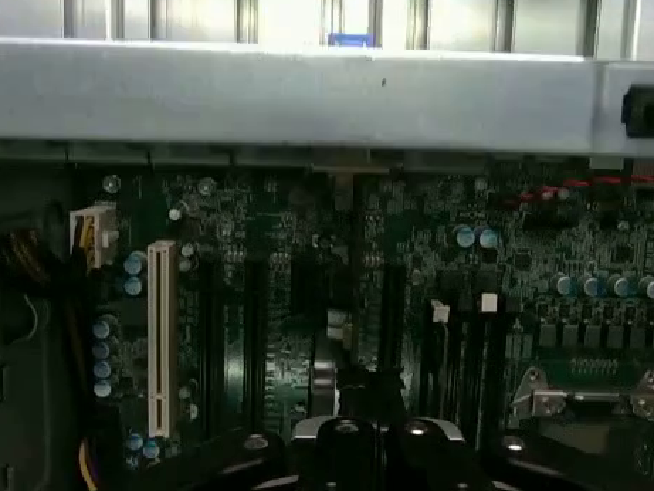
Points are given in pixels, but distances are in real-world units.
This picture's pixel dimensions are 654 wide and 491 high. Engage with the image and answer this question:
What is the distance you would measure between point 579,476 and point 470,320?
16.0 cm

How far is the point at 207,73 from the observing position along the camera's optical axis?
3.65 inches

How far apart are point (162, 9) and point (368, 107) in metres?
0.197

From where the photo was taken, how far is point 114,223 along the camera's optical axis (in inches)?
9.63

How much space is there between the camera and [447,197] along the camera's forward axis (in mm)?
247

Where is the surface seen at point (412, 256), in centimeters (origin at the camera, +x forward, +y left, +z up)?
(25.1, -3.8, -0.5)

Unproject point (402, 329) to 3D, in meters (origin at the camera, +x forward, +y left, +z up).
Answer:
(0.253, -0.034, -0.038)

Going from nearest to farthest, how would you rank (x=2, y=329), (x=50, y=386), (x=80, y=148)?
(x=80, y=148) → (x=2, y=329) → (x=50, y=386)

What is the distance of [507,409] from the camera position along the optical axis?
261 millimetres

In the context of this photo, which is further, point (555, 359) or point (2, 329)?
point (555, 359)

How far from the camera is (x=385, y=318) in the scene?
0.831ft

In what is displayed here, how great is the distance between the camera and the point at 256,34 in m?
0.253

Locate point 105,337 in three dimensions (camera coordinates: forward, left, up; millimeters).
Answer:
(250, 98, -40)

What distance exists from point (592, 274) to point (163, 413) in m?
0.202

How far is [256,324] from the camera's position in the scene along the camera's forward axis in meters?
0.256

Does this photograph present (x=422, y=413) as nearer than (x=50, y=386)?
No

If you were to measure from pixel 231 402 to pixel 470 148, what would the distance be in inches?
7.86

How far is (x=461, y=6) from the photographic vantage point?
9.92 inches

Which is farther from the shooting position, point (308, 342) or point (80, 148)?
point (308, 342)

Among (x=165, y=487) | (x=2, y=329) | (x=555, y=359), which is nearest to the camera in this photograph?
(x=165, y=487)

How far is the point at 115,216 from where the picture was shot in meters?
0.247

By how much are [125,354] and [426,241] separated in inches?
5.73

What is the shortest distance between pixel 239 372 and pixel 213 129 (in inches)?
7.21
